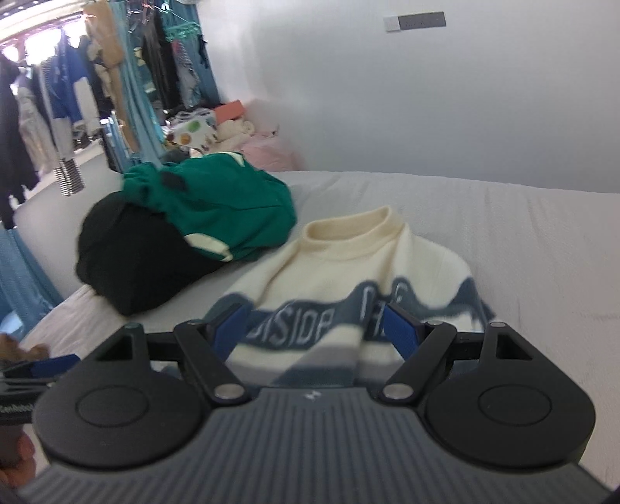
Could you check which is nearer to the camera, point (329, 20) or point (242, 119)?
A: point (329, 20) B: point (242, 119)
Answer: A
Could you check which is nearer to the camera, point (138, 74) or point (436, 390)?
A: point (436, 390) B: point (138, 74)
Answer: A
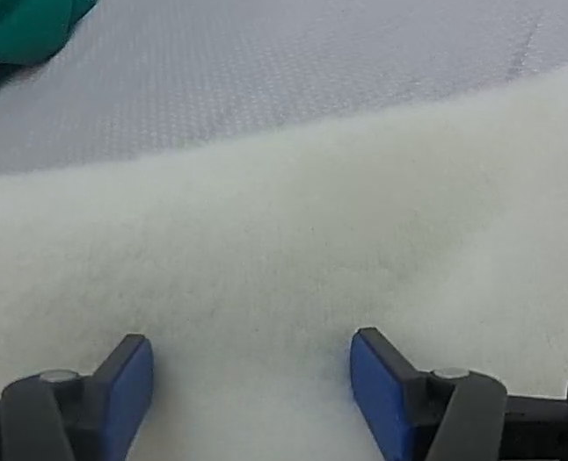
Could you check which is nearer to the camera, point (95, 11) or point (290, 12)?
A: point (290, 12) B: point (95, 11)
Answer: A
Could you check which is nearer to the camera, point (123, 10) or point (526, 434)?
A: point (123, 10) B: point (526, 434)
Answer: B
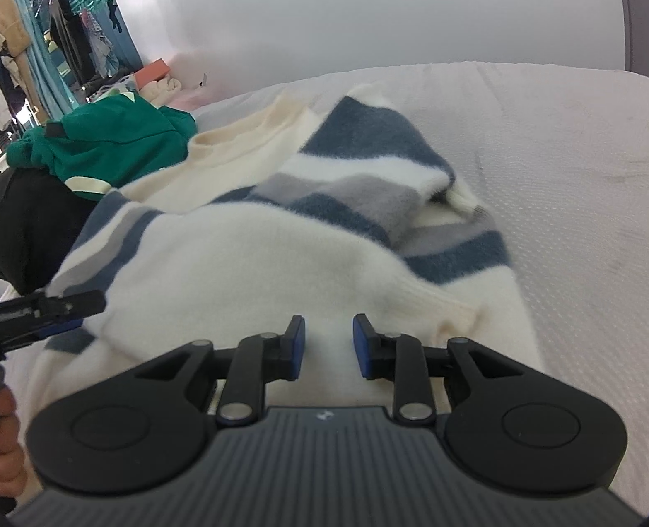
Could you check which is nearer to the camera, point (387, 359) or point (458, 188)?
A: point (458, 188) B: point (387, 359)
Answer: B
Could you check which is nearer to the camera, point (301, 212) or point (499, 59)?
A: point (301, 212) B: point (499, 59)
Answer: A
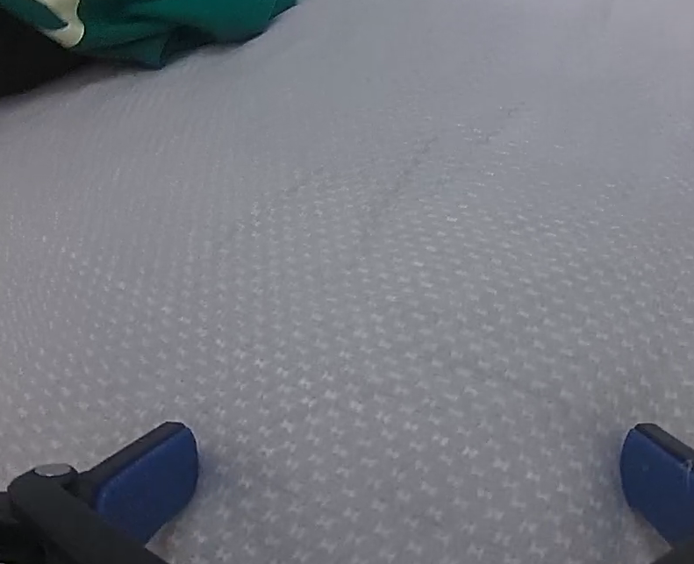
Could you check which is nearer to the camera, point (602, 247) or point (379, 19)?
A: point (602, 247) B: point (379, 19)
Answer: A
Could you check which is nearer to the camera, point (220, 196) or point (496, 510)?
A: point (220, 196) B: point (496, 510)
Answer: B
